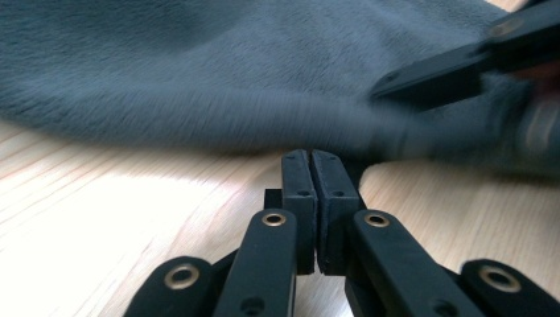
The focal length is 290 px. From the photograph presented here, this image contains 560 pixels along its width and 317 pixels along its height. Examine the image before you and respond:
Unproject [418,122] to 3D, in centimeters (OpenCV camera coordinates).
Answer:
(6.2, -1.6, 12.6)

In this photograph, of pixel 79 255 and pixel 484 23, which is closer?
pixel 79 255

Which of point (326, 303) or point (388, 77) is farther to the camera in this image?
point (388, 77)

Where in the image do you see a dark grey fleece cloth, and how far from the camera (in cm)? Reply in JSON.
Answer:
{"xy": [264, 68], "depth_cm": 12.8}

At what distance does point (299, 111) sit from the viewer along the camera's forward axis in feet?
0.342

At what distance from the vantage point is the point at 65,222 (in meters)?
0.094

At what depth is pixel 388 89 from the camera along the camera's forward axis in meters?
0.110

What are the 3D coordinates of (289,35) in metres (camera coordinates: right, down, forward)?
(0.006, -0.064, 0.148)

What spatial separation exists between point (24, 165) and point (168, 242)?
60 mm

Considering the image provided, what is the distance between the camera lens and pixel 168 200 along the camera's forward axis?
104 mm

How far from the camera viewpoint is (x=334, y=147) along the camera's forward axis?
0.108 m

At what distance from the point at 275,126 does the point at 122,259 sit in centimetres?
6.7

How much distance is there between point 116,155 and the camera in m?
0.097

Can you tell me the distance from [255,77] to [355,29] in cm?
7.7

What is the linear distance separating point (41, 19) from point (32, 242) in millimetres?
84

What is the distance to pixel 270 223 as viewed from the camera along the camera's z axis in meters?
0.066

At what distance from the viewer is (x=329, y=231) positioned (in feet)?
0.241

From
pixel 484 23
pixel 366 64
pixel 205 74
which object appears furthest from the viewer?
pixel 484 23
